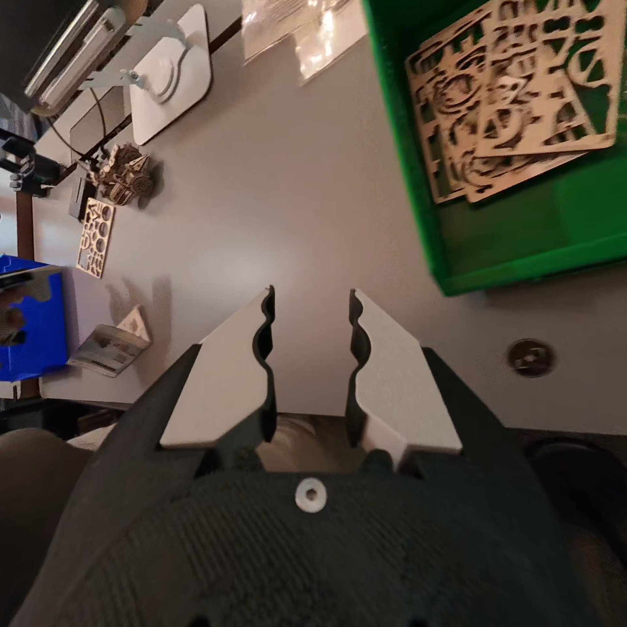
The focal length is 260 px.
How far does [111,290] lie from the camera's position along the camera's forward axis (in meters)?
0.582

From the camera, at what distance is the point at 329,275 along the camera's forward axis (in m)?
0.331

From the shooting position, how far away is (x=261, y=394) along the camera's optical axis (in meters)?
0.074

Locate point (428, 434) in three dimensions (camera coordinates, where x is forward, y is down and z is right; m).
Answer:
(0.064, 0.030, 0.028)

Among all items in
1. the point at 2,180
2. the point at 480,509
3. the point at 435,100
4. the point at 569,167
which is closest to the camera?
the point at 480,509

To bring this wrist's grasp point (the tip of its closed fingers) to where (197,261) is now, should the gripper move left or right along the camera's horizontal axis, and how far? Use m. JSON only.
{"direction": "left", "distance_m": 0.198}

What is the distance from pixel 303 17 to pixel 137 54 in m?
0.416

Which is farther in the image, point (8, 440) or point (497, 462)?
point (8, 440)

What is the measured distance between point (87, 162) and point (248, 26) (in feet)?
1.579

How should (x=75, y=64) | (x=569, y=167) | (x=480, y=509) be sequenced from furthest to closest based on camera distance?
(x=75, y=64)
(x=569, y=167)
(x=480, y=509)

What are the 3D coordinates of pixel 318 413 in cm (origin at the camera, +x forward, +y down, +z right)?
(33.6, 12.8, 0.7)

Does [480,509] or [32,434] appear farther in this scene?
[32,434]

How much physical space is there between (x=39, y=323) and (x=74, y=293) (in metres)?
0.102

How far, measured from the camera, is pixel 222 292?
16.56 inches

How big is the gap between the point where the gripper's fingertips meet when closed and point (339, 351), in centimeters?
18.5

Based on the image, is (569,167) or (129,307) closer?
(569,167)

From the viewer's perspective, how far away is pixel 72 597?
0.040 metres

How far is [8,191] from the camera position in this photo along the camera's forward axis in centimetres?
82.9

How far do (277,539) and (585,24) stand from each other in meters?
0.396

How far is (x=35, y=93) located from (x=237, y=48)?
0.316 meters

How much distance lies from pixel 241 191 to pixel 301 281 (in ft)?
0.591

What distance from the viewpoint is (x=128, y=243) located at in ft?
1.811

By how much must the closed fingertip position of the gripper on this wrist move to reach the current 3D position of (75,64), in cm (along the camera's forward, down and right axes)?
(20.1, -32.0, -32.0)

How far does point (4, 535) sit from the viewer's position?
229mm

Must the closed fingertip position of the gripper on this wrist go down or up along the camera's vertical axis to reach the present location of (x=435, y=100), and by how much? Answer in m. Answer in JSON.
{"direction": "up", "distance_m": 0.202}

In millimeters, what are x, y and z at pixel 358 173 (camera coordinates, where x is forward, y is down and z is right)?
(315, -167, 53)

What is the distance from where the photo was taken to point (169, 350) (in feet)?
1.585
